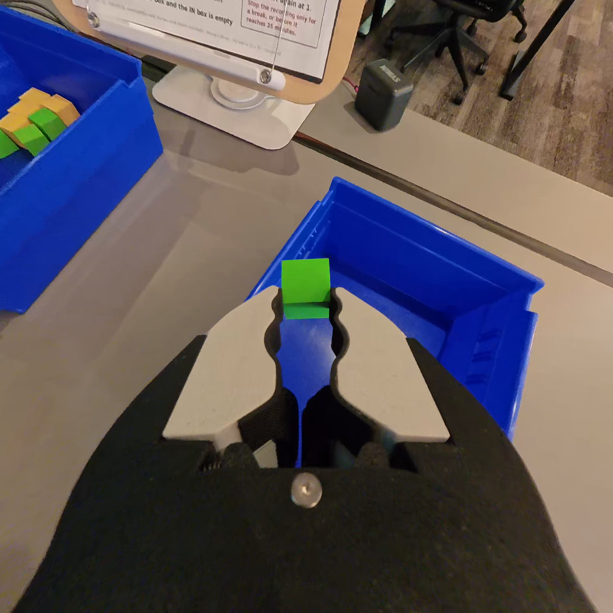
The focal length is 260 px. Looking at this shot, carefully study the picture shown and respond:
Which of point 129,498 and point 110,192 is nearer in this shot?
point 129,498

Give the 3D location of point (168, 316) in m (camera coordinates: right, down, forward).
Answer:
(-0.154, 0.012, 0.291)

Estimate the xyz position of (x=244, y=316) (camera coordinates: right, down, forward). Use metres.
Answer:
(-0.025, 0.005, 0.104)

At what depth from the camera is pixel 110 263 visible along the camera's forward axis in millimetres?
306

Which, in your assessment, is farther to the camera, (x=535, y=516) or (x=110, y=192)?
(x=110, y=192)

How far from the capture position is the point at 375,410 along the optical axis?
69 millimetres

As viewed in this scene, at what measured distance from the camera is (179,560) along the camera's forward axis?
4.1 cm

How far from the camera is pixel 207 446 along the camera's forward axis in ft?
0.200

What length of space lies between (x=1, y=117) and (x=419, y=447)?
22.57 inches

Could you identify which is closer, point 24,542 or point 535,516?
point 535,516

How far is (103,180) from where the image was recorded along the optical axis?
296 millimetres

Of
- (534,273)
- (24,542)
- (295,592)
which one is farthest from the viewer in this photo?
(534,273)

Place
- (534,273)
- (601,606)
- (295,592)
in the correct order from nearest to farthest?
(295,592) < (601,606) < (534,273)

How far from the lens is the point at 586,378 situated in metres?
0.316

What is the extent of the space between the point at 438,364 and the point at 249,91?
0.498 metres

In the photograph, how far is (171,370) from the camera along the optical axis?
80mm

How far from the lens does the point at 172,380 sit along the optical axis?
0.077 m

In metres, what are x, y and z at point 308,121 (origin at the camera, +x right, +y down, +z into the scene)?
(0.003, -0.294, 0.424)

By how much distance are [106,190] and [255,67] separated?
212 millimetres

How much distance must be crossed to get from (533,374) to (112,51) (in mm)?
587

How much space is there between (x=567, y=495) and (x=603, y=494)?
0.134 ft

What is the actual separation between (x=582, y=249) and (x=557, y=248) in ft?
0.133

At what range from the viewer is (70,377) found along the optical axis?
26.0 cm
